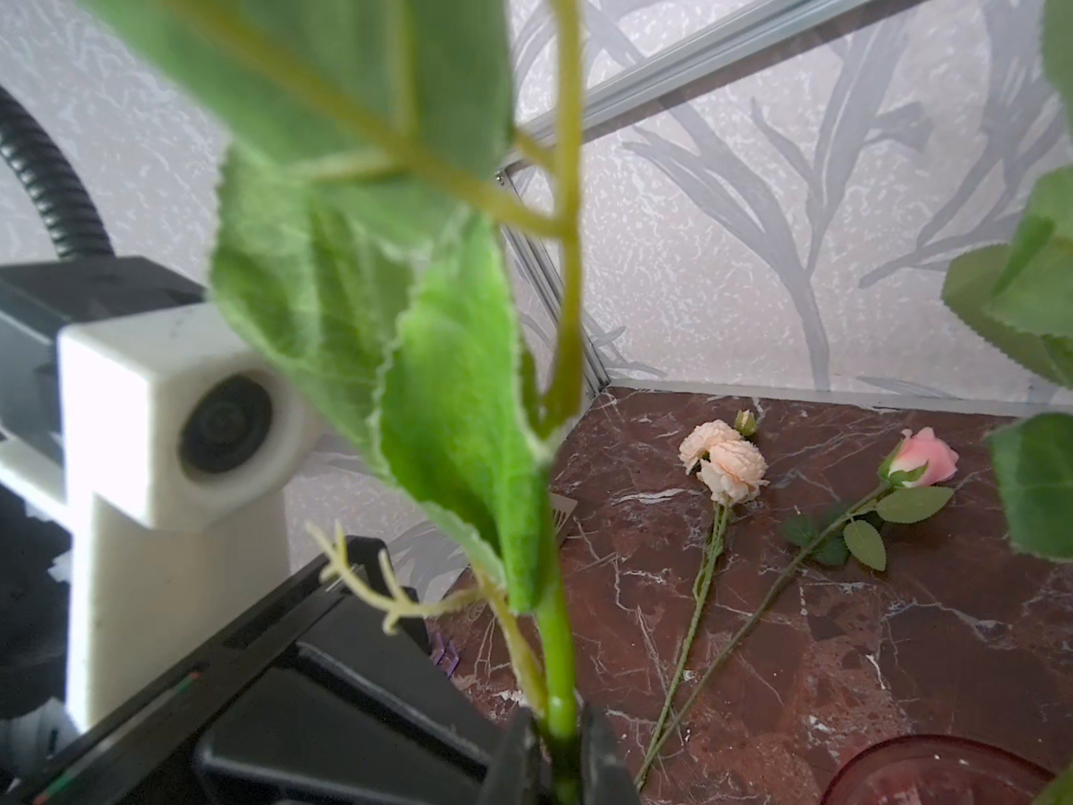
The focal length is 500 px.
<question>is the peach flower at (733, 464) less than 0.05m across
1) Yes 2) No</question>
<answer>2</answer>
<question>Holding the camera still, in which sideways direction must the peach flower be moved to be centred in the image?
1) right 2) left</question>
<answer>2</answer>
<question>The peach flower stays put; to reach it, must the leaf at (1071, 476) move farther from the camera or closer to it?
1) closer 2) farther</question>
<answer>2</answer>
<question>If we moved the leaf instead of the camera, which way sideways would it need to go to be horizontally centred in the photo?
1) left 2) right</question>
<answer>1</answer>
